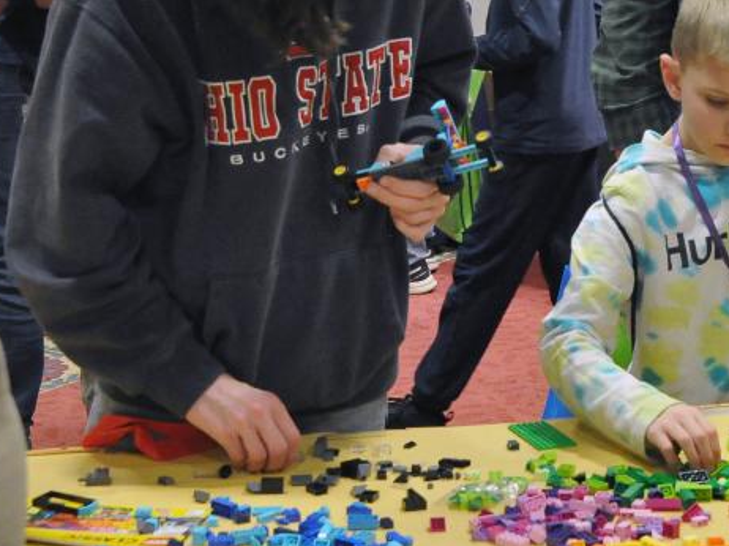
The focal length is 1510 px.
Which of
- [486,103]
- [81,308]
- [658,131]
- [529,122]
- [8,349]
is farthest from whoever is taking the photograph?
[486,103]

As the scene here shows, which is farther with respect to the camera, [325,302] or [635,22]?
[635,22]

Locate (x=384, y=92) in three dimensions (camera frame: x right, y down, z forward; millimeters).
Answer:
(27, -253, 2113)

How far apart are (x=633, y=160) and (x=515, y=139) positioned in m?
2.14

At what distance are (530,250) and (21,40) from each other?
67.9 inches

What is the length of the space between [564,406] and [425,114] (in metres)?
0.53

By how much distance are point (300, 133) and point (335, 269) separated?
0.63ft

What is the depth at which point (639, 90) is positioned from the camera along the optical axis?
9.95 feet

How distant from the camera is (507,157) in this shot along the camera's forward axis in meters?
4.51

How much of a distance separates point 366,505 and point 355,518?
56 mm

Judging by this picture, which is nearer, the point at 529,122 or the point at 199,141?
the point at 199,141

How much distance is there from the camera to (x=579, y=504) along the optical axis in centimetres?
187

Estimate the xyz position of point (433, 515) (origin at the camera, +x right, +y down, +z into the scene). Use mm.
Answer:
(85, 294, 1865)

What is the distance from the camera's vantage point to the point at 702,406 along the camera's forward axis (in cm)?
222

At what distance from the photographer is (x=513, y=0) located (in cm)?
446

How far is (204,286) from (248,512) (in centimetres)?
33

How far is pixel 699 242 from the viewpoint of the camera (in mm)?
2283

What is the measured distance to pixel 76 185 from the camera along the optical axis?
1.93m

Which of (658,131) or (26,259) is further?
(658,131)

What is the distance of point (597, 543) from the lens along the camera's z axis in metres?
1.77

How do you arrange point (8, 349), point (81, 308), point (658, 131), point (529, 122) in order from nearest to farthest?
1. point (81, 308)
2. point (658, 131)
3. point (8, 349)
4. point (529, 122)

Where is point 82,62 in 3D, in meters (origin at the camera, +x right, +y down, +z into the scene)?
(-0.35, -0.26, 1.90)

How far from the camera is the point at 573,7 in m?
4.57
